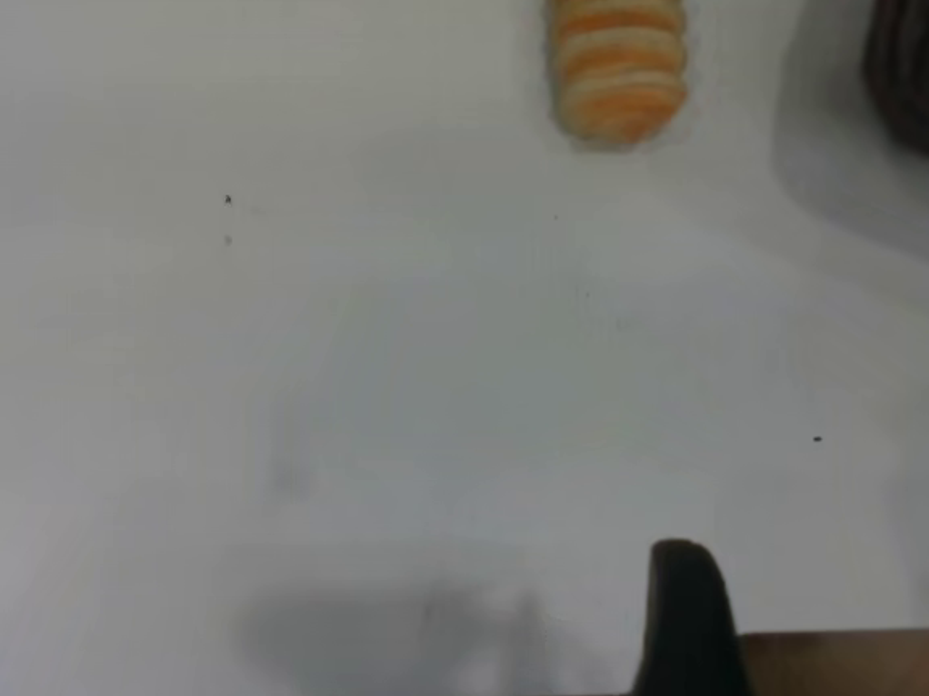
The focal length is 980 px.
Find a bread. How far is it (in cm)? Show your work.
Position in the image: (616, 62)
Opposite edges: (549, 67), (686, 67)
Size in pixels = 686 - 549 = 137 px
Real size ≈ 6.6 cm
Distance = focal length × real size / size in pixels = 980 × 6.6 / 137 = 47.2 cm
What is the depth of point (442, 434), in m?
0.45
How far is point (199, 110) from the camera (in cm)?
47.2
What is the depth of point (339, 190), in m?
0.47
